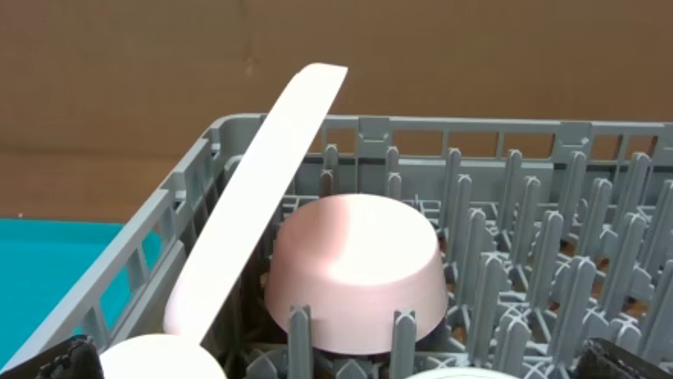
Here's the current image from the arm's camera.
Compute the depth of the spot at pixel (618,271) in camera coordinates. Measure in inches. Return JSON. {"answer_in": 14.9}
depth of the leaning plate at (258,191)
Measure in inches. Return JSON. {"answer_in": 9.0}
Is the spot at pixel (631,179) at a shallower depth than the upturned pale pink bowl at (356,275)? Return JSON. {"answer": false}
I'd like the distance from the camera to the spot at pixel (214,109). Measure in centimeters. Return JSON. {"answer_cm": 61.5}
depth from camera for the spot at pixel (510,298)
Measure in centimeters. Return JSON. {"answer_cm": 36.9}
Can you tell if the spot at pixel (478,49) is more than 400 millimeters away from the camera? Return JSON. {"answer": true}
